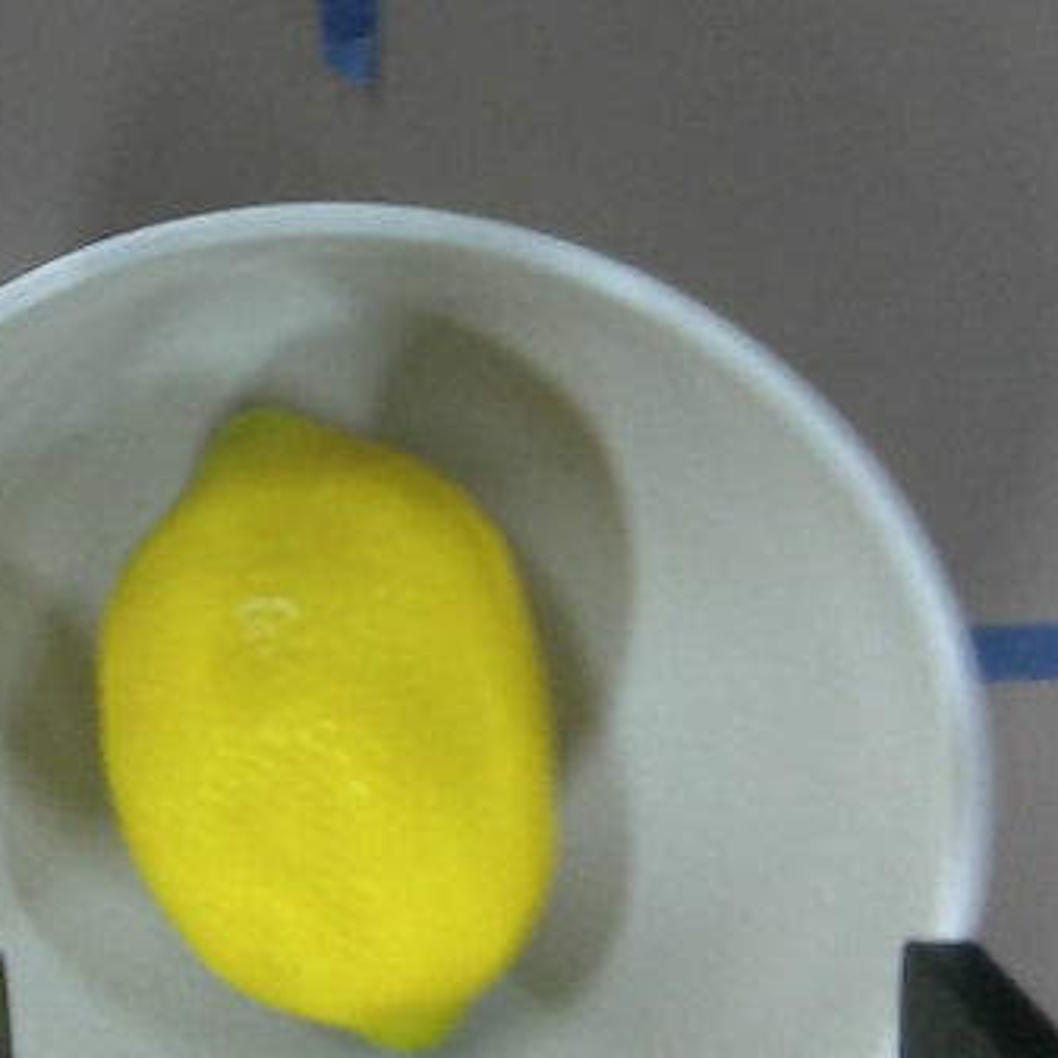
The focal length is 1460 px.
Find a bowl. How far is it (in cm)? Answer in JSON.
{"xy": [757, 647], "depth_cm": 21.1}
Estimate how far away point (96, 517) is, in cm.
24.2
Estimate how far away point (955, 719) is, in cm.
16.3
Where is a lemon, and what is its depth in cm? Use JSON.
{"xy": [332, 719], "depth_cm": 18.2}
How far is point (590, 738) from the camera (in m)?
0.243
